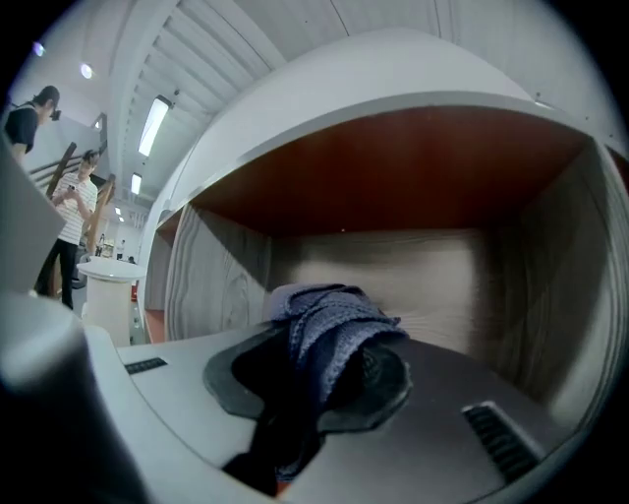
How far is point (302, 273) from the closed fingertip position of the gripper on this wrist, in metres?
0.10

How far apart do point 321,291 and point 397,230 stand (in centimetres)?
11.5

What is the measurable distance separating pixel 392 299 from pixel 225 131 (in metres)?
1.06

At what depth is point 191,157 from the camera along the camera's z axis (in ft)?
3.38

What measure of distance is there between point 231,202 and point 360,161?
0.12m

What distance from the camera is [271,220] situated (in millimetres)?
166

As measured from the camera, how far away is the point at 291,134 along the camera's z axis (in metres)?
0.06

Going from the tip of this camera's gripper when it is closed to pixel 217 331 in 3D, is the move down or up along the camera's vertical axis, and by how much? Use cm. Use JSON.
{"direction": "down", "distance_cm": 4.6}

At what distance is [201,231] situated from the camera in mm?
140

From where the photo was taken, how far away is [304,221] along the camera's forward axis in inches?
6.47

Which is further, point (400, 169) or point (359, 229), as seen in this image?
point (359, 229)

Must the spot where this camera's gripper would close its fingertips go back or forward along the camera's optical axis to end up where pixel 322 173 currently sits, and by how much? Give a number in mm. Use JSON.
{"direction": "back", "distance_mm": 22}

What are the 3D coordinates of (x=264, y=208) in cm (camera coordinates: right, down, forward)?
(-4.6, -3.8, 13.7)

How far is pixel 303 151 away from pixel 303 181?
1.02 inches

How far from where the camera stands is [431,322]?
115 millimetres

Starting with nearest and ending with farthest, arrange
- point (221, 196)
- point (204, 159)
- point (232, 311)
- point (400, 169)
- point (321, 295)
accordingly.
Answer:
point (400, 169)
point (321, 295)
point (221, 196)
point (232, 311)
point (204, 159)

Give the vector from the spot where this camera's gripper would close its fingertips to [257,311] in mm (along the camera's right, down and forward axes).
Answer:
(-75, 41, 97)

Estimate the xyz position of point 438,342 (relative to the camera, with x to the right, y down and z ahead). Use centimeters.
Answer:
(12.6, 9.3, 10.7)

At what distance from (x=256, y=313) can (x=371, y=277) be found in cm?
16.8

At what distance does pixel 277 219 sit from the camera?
0.16m

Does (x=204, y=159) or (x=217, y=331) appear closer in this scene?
(x=217, y=331)

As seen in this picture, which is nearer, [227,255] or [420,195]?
[420,195]

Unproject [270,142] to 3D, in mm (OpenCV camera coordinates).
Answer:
(-23, -58, 70)

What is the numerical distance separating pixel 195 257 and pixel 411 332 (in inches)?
9.30

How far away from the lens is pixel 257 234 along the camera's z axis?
0.692 ft

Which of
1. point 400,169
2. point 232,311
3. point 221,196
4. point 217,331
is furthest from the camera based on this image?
point 232,311

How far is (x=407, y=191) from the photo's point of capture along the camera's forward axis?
3.46 inches
